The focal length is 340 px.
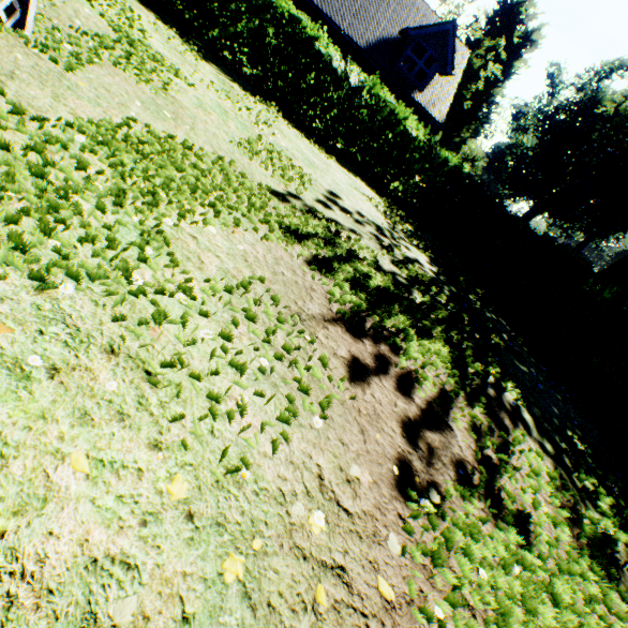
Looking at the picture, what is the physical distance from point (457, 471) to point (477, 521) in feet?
1.68

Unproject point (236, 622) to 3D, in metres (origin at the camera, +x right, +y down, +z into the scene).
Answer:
(-0.31, 1.22, 1.38)

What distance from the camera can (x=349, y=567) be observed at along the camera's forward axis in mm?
1812

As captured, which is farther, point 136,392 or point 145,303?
point 145,303

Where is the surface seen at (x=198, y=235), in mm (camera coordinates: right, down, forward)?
(-1097, -751, 3208)

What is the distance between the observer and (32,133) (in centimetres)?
260

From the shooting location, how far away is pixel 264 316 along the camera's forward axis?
2913mm

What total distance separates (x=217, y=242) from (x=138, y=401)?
76.6 inches

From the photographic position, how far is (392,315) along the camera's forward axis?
4.53 metres

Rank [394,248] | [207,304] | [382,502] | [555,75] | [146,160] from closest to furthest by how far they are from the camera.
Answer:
[382,502] < [207,304] < [146,160] < [394,248] < [555,75]

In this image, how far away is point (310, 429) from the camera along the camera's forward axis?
7.57ft

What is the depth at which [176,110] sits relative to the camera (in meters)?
5.30

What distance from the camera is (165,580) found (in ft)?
4.38

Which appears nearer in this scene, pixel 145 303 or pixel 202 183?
pixel 145 303

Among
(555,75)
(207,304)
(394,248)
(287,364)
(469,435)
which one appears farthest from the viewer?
(555,75)

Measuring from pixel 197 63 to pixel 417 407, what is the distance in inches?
364

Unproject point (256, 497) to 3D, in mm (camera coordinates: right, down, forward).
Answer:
(-297, 943, 1777)

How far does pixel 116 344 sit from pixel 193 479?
842 mm

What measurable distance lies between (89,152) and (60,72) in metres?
1.77

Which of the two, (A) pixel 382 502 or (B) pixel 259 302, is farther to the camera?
(B) pixel 259 302

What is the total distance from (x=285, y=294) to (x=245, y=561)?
229 centimetres

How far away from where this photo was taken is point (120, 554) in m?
1.30

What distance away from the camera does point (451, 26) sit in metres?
17.2
